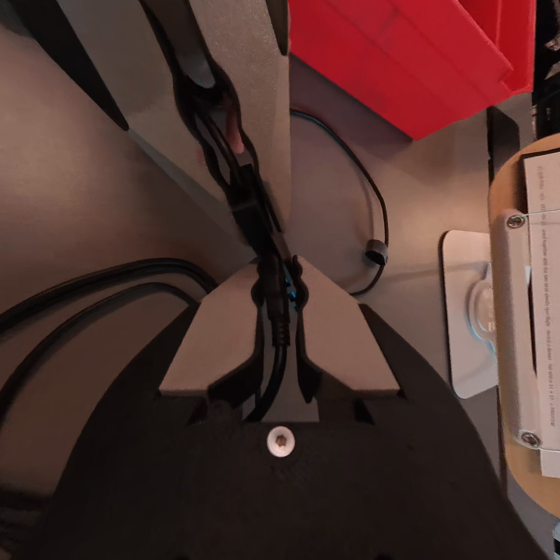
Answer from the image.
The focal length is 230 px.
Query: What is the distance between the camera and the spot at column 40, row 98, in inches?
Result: It's about 5.6 inches away.
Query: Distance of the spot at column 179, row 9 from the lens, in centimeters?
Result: The depth is 9.7 centimeters.
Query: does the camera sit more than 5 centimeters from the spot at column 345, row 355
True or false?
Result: true
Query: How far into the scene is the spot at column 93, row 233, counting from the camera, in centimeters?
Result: Roughly 15.1 centimeters.
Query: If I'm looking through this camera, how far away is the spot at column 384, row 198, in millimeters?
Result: Somewhere near 271 millimeters.
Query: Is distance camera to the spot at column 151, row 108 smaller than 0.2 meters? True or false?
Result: true
